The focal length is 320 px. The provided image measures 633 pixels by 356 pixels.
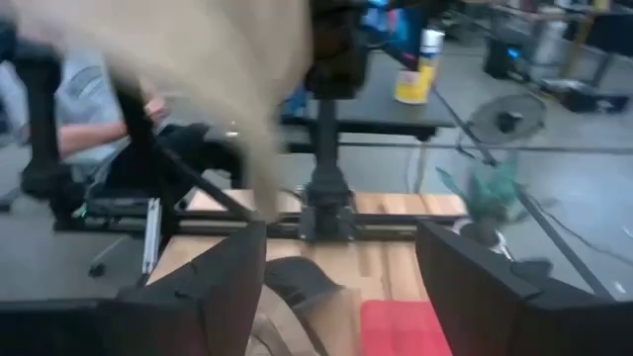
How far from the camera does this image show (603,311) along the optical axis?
0.150 ft

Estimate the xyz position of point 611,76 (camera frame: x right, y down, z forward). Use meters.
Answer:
(3.700, -1.288, 3.933)

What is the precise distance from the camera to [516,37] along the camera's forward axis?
14.354 ft

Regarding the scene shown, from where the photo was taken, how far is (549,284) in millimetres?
63

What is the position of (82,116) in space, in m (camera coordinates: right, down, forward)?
(-0.964, -0.269, 1.325)

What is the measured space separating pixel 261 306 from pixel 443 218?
0.507 meters

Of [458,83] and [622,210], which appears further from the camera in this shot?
[458,83]

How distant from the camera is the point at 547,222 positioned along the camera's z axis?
2025mm

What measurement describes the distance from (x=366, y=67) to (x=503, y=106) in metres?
2.620

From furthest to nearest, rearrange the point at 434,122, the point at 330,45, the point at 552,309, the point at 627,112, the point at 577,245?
1. the point at 627,112
2. the point at 577,245
3. the point at 434,122
4. the point at 330,45
5. the point at 552,309

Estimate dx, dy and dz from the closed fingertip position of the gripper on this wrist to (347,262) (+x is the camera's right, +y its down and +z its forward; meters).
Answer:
(0.063, 0.157, 0.578)

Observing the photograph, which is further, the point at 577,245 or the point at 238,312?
the point at 577,245

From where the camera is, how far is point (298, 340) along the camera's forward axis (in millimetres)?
445

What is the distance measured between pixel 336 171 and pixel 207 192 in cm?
27.5

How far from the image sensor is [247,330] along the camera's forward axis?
0.281 feet

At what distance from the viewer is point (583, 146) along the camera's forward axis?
289.1cm

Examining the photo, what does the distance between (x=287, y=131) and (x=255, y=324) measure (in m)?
0.709

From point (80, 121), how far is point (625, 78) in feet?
18.126

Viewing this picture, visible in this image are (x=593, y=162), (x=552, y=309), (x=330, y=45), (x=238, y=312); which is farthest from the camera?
(x=593, y=162)

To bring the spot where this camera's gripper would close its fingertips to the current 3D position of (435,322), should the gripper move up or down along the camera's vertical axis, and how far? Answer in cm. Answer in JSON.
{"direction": "down", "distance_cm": 23.1}

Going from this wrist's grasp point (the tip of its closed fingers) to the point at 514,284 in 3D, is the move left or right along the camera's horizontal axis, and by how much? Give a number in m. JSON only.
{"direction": "right", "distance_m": 0.030}

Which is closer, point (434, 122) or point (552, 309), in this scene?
point (552, 309)

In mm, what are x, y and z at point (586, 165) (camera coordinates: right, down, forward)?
(2235, -122, 2595)

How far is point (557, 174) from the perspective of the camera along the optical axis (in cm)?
249.0

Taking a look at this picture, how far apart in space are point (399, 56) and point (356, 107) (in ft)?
0.663

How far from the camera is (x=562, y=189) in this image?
2.324m

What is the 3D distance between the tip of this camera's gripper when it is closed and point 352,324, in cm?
51.9
